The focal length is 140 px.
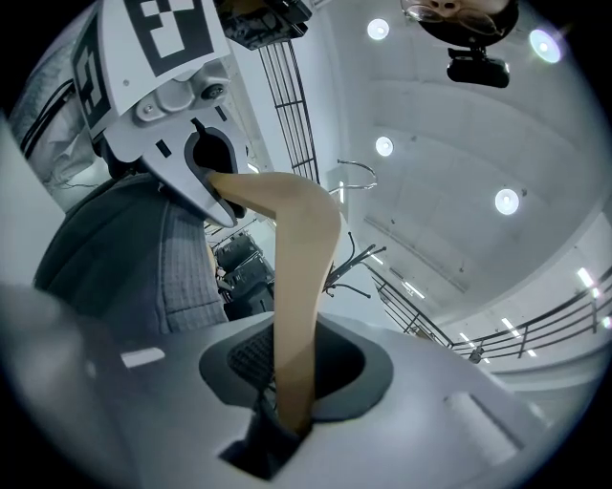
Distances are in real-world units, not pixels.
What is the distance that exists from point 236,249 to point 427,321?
18.058 ft

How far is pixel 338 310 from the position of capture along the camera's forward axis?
251.4 cm

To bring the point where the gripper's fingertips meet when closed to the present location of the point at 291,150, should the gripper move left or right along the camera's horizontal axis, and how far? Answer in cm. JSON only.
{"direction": "left", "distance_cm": 33.7}

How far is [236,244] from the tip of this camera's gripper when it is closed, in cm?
352.4

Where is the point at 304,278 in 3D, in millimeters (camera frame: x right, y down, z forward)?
(0, 25, 96)

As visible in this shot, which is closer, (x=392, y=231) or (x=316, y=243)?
(x=316, y=243)

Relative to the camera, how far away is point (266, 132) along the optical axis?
2736mm

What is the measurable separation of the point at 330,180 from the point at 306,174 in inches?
44.20

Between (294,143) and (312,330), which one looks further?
(294,143)

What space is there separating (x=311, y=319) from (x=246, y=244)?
3.461 meters

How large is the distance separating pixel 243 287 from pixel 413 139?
17.699ft

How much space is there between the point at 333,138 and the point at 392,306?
516.6 centimetres

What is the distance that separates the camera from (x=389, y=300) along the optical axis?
3.670 m

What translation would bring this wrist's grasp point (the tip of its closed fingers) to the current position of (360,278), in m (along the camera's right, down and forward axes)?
(1.147, 0.709, 2.729)

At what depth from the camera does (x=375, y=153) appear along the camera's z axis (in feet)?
12.767

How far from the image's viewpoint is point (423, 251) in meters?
4.525

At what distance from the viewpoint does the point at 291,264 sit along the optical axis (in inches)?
3.86

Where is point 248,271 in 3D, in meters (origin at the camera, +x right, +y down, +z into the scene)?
(-1.157, 0.614, 2.802)

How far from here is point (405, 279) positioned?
18.118ft

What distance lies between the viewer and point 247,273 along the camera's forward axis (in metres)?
2.777

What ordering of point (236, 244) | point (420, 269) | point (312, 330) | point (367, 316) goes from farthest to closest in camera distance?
1. point (420, 269)
2. point (236, 244)
3. point (367, 316)
4. point (312, 330)

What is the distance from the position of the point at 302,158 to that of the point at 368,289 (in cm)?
356.4

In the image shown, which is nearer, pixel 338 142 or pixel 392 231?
pixel 338 142

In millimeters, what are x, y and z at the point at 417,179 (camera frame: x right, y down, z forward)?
(3281, -1832, 3398)

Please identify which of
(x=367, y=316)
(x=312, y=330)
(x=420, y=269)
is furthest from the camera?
(x=420, y=269)

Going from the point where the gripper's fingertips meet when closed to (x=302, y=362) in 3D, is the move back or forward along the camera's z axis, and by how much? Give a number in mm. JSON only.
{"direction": "back", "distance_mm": 25}

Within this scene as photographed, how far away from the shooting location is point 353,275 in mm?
2892
